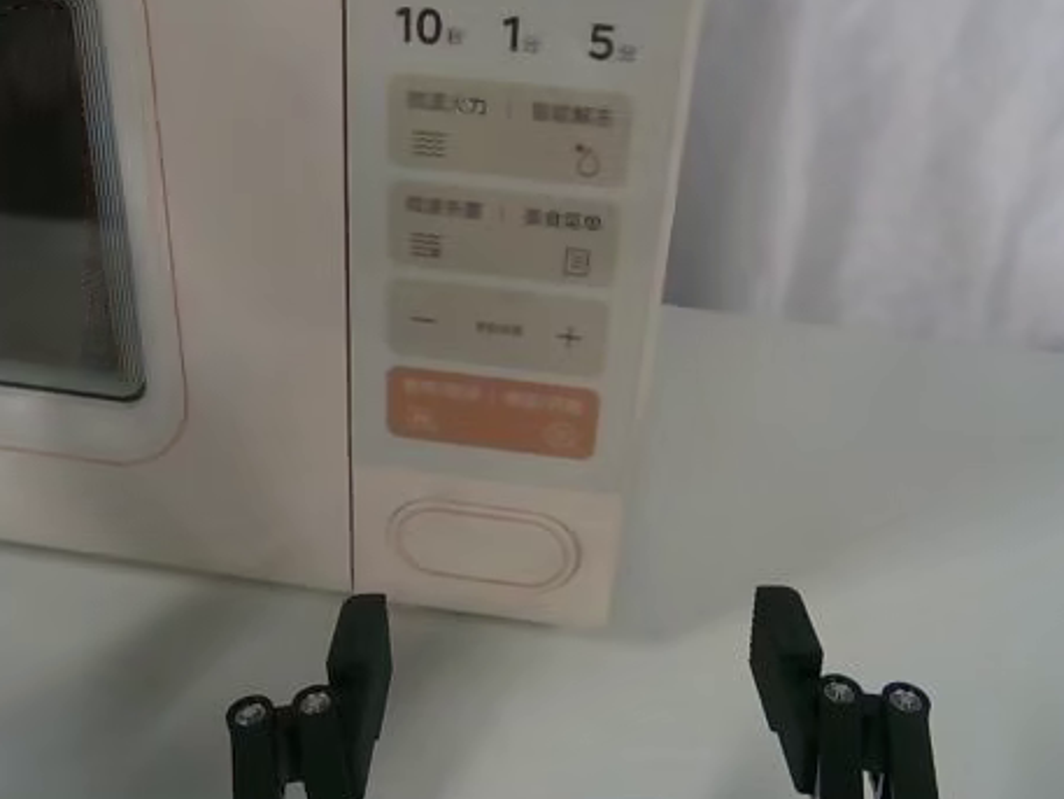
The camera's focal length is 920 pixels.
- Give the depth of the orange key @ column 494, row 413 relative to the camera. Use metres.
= 0.252
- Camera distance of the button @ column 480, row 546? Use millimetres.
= 274
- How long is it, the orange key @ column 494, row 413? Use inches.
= 2.3
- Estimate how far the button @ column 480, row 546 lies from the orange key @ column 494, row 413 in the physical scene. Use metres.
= 0.048
